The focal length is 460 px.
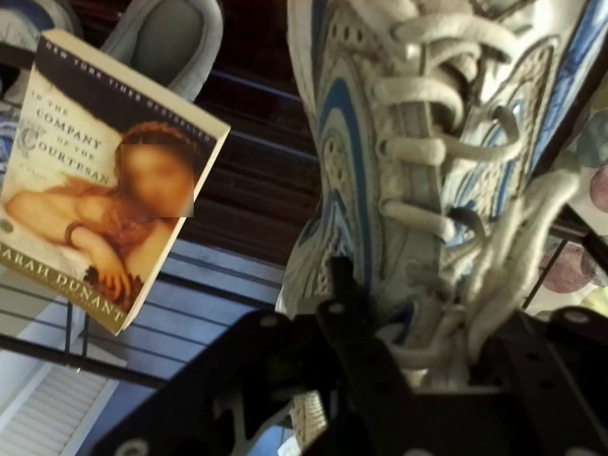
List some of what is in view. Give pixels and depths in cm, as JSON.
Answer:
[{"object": "Sarah Dunant paperback", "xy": [105, 190], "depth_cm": 35.2}]

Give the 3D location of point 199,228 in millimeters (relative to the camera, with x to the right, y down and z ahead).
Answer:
(-173, 2, 767)

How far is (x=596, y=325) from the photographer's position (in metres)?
0.115

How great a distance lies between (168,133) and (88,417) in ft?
5.283

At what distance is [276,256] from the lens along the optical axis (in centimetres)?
77.5

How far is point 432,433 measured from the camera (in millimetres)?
74

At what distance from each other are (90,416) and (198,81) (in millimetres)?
1550

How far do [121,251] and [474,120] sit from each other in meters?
0.328

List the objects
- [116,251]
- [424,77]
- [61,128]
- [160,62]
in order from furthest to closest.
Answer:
[160,62] → [116,251] → [61,128] → [424,77]

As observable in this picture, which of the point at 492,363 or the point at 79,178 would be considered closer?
the point at 492,363

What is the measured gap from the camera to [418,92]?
106 millimetres

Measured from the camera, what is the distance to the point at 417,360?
119 mm

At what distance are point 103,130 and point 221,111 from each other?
1.194ft

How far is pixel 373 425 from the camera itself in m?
0.076

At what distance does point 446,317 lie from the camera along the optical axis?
121 millimetres

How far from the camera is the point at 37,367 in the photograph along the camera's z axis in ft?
4.972

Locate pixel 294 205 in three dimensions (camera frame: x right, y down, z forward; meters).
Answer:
(-0.014, -0.035, 0.730)

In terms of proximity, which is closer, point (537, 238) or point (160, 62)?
point (537, 238)
